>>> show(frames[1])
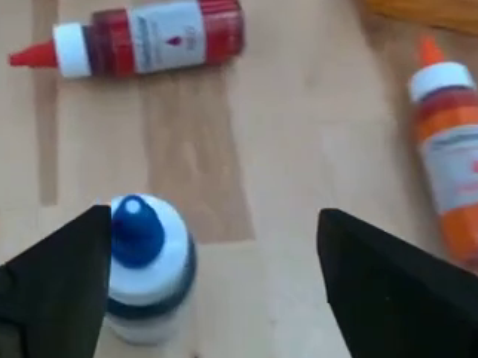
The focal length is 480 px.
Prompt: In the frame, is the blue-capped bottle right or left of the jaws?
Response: left

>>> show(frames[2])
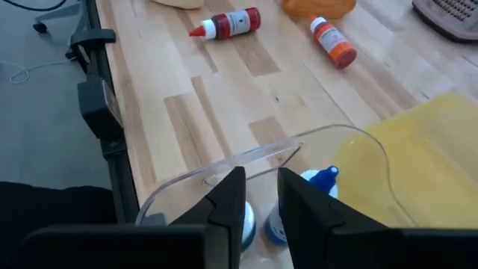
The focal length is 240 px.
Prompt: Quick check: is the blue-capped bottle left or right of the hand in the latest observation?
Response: right

